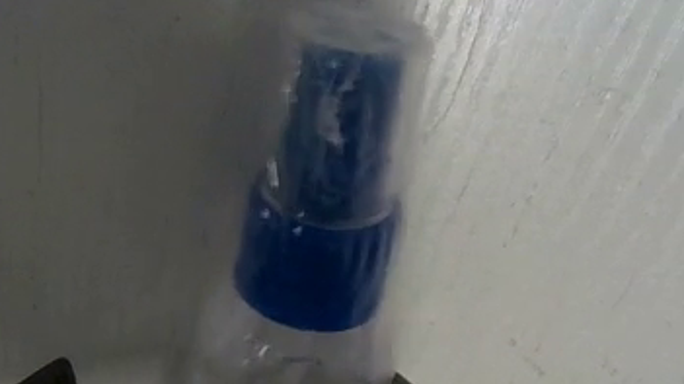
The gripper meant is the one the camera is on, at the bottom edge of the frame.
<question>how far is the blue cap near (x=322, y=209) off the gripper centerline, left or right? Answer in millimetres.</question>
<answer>Right by 17 mm</answer>
